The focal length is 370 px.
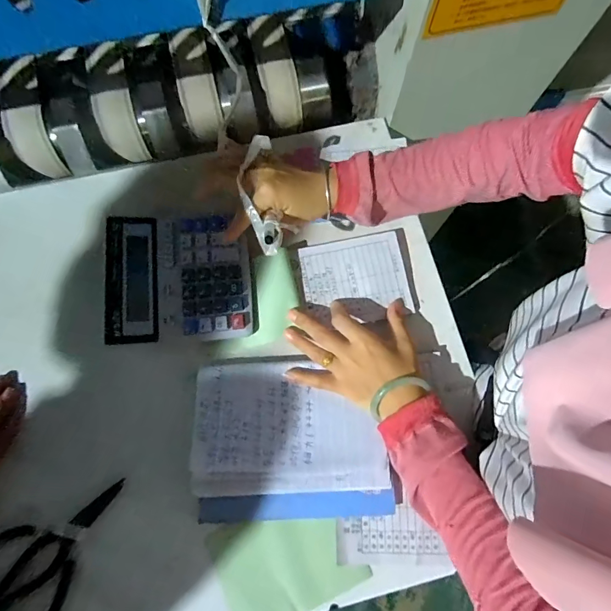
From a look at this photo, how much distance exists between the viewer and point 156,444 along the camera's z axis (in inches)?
16.32

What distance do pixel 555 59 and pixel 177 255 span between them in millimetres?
938

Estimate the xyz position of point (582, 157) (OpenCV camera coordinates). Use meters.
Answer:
(0.222, -0.118, 0.296)

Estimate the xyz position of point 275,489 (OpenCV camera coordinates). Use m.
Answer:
(-0.031, 0.191, 0.383)

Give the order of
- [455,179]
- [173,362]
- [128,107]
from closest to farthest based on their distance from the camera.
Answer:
[455,179] < [173,362] < [128,107]

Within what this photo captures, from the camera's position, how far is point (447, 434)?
1.178ft

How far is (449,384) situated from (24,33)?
1.813 feet

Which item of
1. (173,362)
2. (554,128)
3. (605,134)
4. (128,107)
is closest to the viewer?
(605,134)

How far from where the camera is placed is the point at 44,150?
1.563 ft

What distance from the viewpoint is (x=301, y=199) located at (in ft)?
1.307

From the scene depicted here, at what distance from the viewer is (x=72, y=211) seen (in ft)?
1.517

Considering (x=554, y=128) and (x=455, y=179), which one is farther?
(x=455, y=179)

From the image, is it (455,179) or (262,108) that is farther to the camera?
(262,108)

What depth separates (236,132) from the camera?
1.659ft

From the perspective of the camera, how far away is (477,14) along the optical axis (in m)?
0.388

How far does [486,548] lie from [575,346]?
0.658ft

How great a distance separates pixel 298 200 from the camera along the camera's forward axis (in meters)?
0.398

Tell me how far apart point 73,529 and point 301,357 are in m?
0.295

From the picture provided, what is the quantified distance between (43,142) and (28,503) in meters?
0.427

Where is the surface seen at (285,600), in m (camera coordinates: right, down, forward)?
(-0.020, 0.302, 0.378)

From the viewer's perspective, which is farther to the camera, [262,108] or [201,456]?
[262,108]

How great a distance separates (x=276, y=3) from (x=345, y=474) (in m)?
0.478

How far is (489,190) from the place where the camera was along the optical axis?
39.4 centimetres
